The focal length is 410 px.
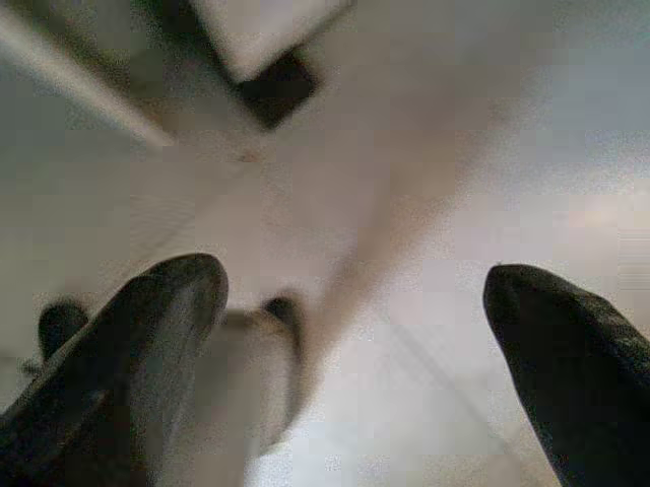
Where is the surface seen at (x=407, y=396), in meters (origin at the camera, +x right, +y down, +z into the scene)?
(0.114, 0.217, 0.566)

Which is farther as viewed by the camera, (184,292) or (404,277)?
(404,277)

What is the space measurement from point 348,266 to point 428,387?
0.199 metres

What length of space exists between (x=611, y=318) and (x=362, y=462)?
0.579 metres

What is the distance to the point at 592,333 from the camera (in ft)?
0.220

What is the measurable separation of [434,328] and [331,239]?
0.186 m

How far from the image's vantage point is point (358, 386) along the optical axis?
0.567 meters

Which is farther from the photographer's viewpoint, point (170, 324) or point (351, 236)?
point (351, 236)

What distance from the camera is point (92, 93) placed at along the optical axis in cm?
40.1

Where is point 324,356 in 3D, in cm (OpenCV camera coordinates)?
(-0.1, 16.5, 57.6)

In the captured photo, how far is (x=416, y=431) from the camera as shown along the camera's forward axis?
0.566 m

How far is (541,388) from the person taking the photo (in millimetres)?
80

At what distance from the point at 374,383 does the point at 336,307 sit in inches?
4.52

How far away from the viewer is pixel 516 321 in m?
0.089

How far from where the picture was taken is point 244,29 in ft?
1.525

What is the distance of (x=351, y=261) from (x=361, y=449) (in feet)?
0.857

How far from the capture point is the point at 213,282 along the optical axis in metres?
0.094

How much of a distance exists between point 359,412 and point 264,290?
21.3 cm

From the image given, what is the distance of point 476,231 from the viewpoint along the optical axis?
0.569 metres

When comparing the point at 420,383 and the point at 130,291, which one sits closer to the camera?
the point at 130,291

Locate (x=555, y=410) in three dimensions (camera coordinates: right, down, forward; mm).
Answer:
(42, 32, 75)
